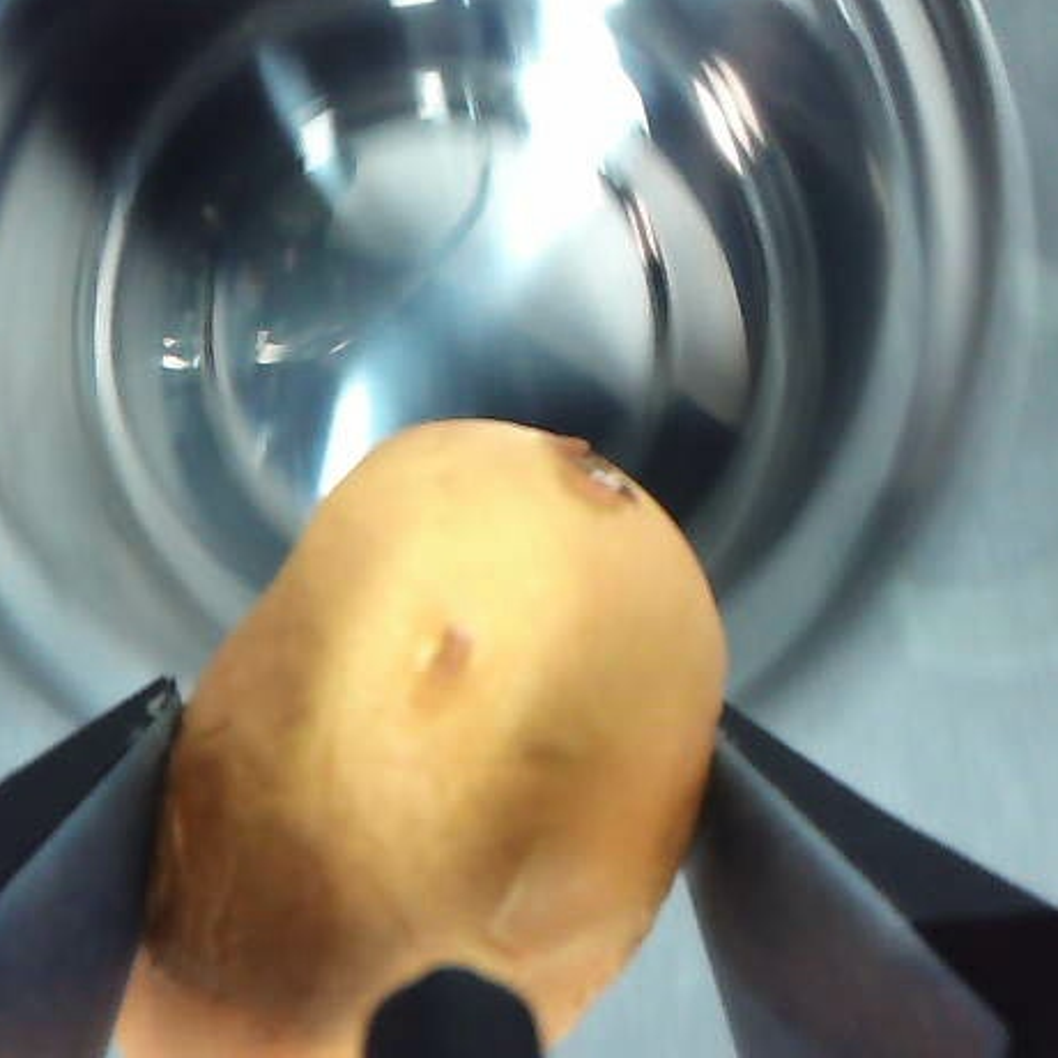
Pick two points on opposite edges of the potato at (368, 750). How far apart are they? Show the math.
Actual span ≈ 5.4 cm
Opposite edges: (183, 713), (695, 816)
Apparent span = √((695 - 183)² + (816 - 713)²) = 522 px
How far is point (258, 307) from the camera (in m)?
0.313
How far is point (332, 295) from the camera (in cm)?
31.2
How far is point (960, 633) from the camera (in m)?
0.322
